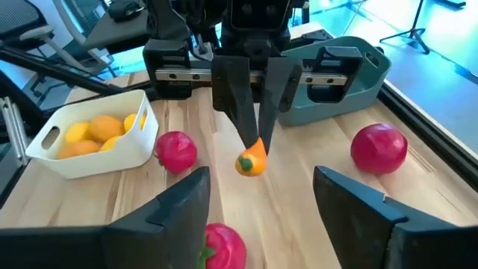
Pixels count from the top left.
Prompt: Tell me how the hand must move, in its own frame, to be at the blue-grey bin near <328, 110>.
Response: right: 13.5 cm, down: 4.9 cm, forward: 30.7 cm

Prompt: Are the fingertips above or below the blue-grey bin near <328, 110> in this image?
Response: below

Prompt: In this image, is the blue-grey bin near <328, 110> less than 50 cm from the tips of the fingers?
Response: yep

